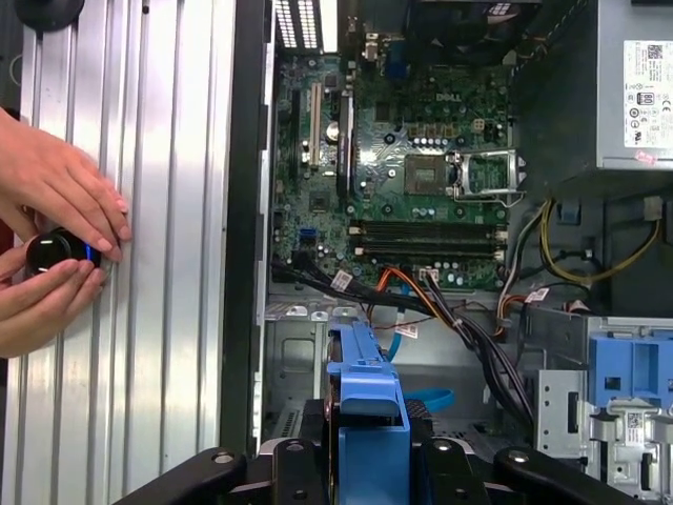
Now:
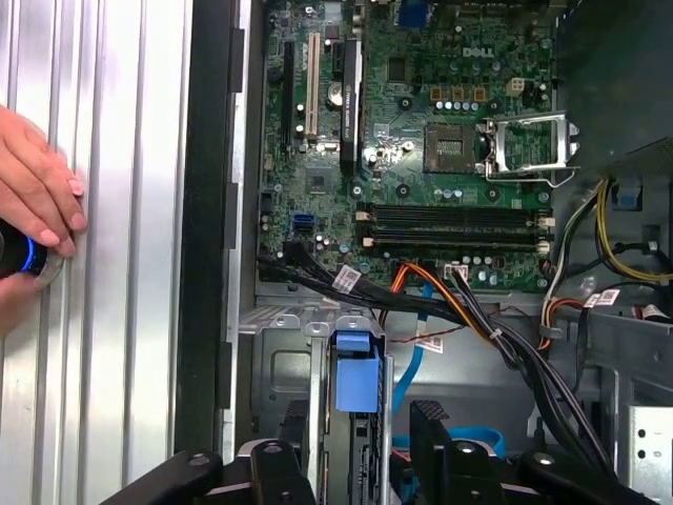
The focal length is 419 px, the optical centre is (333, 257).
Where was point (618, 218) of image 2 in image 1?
[562, 231]
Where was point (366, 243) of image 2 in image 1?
[357, 252]
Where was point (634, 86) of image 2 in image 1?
[558, 135]
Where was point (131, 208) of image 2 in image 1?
[167, 223]
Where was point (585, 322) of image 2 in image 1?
[525, 314]
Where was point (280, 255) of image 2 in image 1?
[289, 261]
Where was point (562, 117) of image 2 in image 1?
[513, 151]
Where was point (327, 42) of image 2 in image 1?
[326, 90]
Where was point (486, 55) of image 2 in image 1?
[454, 99]
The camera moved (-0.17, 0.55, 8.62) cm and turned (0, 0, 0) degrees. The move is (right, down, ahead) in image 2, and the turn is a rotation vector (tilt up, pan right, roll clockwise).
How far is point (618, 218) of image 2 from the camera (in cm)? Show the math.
Match in image 1: (562, 231)
Lens distortion: small
Corrected for the turn = (562, 231) rotated by (0, 0, 0) degrees = (562, 231)
Parallax in x = 562 − 618 = -56 px
Pixels from centre = 562 − 333 = 229 px
Depth = (focal length × move right − pixels from centre × move ahead) ÷ parallax = (419 × (-0.17) − 229 × 8.62) ÷ (-56) = (-71.23 − 1973.98) ÷ (-56) = -2045.21 ÷ (-56) = 36.5 cm
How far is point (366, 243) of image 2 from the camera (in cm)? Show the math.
Match in image 1: (357, 252)
Lens distortion: small
Corrected for the turn = (357, 252) rotated by (0, 0, 0) degrees = (357, 252)
Parallax in x = 357 − 366 = -9 px, too small to triangulate
Estimated depth ≈ 32.8 cm
